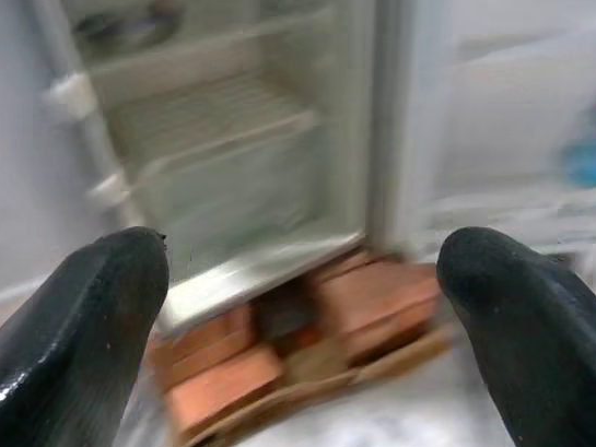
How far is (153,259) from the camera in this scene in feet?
0.30

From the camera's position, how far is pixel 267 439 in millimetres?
829

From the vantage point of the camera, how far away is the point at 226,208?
795 millimetres

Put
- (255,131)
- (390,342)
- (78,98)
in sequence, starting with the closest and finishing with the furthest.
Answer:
1. (78,98)
2. (255,131)
3. (390,342)

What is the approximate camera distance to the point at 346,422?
84.9 cm

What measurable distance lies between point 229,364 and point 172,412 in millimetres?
136

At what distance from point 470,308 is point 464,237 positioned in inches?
0.59

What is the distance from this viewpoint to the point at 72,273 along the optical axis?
0.07 metres

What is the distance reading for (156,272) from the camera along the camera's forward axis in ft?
0.31

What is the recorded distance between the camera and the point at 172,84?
86.4cm

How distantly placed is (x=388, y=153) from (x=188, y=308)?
0.43 meters

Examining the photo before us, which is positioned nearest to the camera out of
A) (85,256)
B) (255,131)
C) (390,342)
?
(85,256)

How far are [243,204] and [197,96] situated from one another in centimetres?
22.9

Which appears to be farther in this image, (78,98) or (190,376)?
(190,376)

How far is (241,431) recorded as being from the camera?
32.83 inches

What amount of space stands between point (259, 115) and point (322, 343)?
1.620ft

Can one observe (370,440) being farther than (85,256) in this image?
Yes

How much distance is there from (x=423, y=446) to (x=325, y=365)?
235mm

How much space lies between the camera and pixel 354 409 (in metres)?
0.87

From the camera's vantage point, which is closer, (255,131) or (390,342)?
(255,131)

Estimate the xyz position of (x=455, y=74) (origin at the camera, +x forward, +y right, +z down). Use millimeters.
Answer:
(583, 203, -192)

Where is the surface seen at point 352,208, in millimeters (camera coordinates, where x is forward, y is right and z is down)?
(851, 103, -29)

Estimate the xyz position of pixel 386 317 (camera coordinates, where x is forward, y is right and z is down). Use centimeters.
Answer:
(85.0, 16.7, 17.9)
